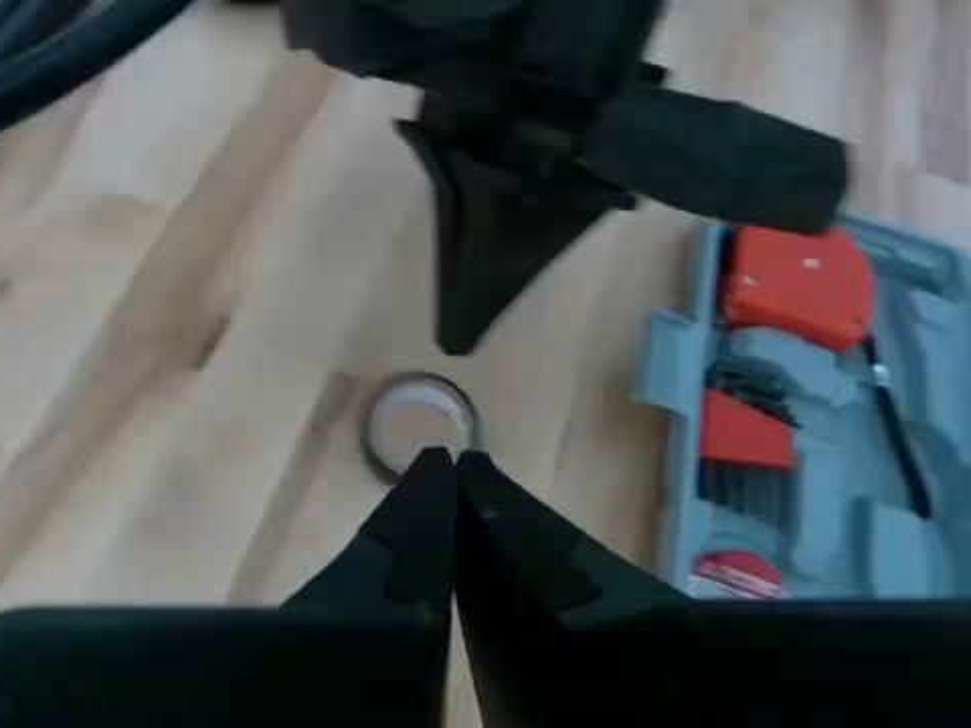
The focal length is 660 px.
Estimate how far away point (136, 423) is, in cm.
23.6
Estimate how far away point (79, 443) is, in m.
0.231
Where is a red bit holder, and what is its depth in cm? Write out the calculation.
Location: (800, 282)
Endpoints: (730, 264), (872, 298)
Span in the image = √((872 - 730)² + (298 - 264)²) = 146 px
Physical span ≈ 6.1 cm
Distance = focal length · physical span / span in the image = 660 · 6.1 / 146 = 27.6 cm
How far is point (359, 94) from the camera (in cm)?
31.5
